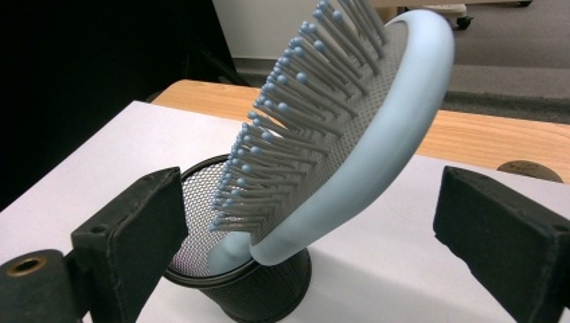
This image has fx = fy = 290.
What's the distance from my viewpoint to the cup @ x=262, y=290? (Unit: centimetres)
about 17.2 cm
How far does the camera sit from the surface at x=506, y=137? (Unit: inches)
about 11.8 in
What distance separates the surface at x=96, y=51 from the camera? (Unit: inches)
about 43.9 in
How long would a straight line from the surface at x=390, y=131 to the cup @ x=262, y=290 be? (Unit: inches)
about 5.6 in
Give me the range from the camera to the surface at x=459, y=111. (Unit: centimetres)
about 114.5 cm
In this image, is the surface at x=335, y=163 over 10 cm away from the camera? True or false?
false
